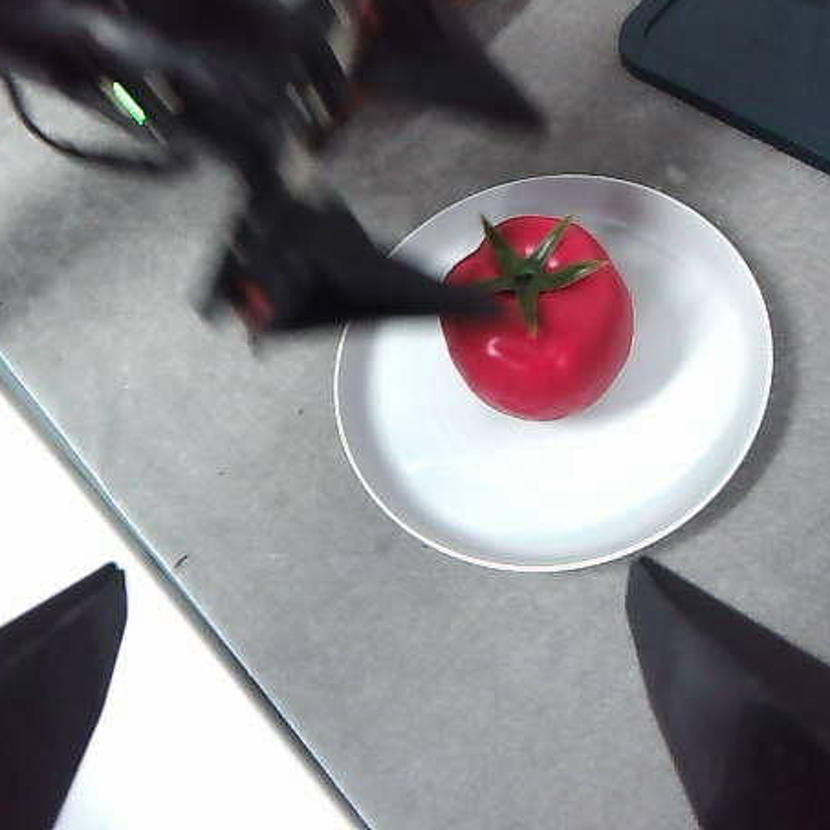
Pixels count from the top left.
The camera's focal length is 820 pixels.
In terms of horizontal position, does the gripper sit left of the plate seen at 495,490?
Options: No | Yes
Yes
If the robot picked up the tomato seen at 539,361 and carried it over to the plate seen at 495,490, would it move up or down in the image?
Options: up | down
down
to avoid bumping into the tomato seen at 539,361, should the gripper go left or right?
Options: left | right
left
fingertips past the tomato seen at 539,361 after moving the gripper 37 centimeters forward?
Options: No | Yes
Yes
